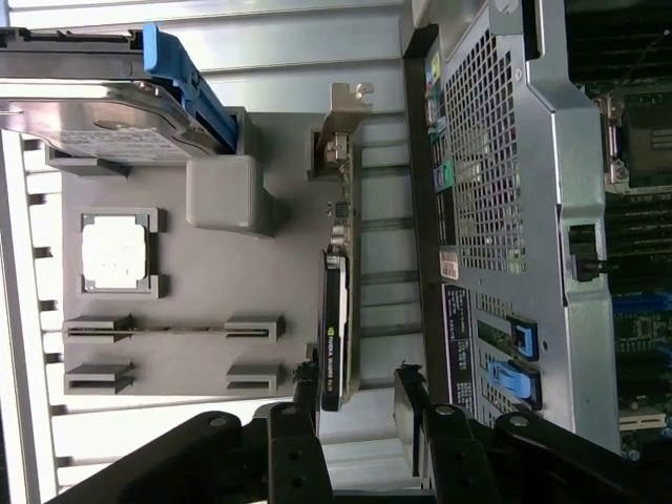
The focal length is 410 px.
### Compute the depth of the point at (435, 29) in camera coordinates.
25.6 centimetres

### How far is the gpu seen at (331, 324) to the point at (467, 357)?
12.1 centimetres

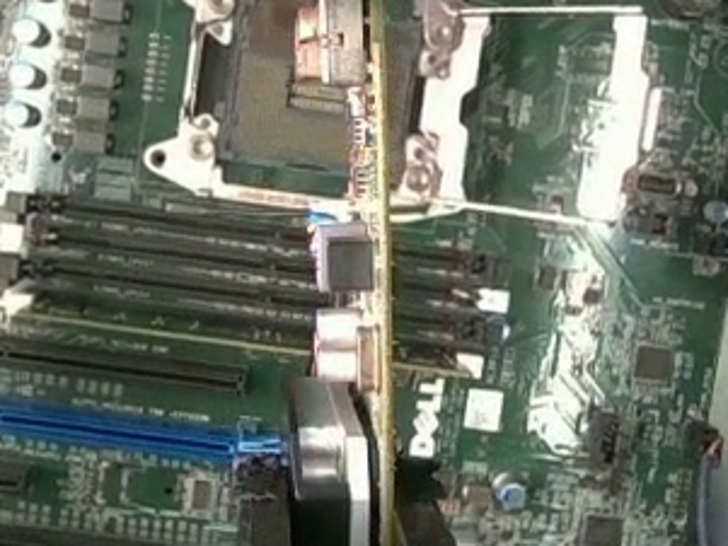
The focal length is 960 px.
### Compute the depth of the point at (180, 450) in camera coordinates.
30.4 centimetres

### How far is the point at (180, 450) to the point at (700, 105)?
20.1 centimetres

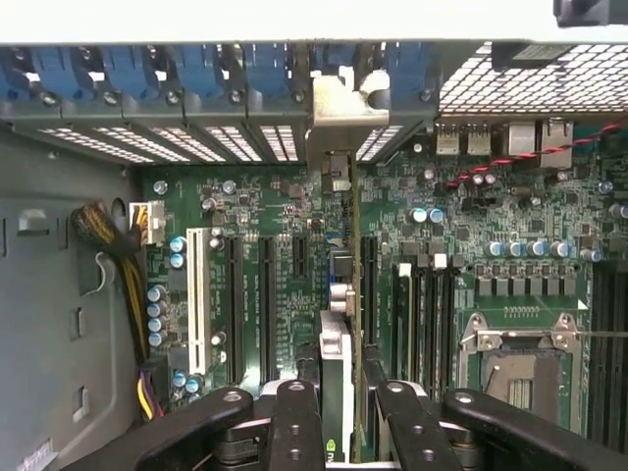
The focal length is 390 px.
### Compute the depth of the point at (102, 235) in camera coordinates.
16.7 centimetres

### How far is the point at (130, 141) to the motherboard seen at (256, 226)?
8.9 centimetres

